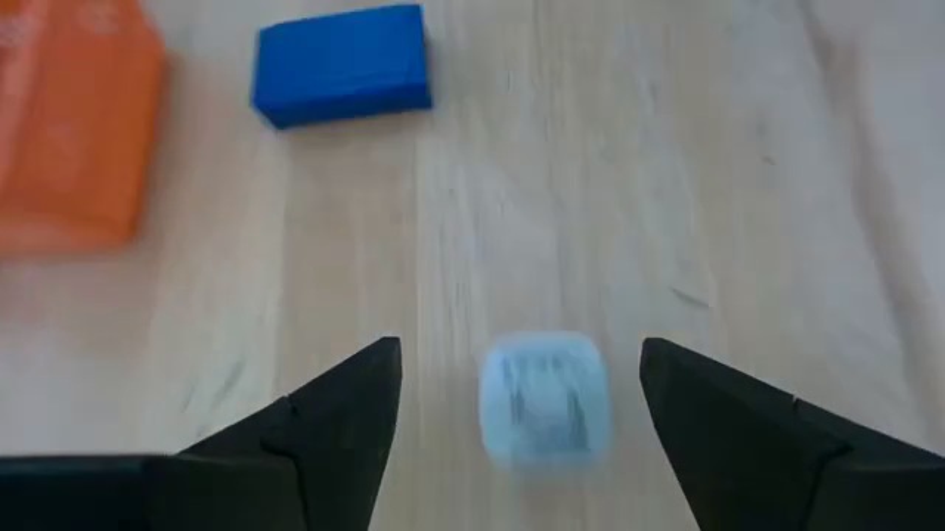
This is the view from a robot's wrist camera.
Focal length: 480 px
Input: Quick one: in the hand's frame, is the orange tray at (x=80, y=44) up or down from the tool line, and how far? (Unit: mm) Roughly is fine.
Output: 71 millimetres up.
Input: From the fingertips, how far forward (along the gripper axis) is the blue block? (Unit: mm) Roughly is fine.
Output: 81 millimetres.
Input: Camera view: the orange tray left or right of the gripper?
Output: Left.
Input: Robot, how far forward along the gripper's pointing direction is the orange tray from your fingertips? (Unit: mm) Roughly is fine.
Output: 59 millimetres.
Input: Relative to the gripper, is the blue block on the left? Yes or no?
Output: Yes.
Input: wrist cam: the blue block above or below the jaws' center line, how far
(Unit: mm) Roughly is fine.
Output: 67 millimetres up.
